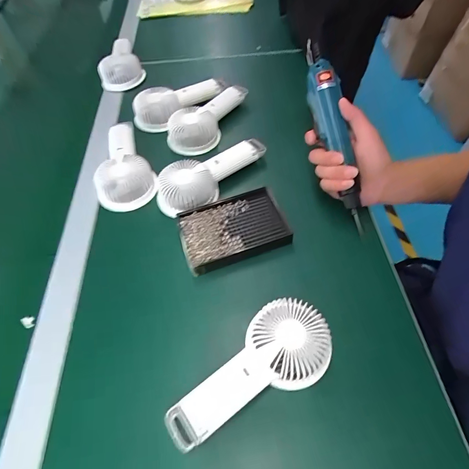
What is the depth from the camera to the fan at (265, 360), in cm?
29.6
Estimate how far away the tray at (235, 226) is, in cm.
41.3
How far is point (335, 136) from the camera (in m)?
0.388
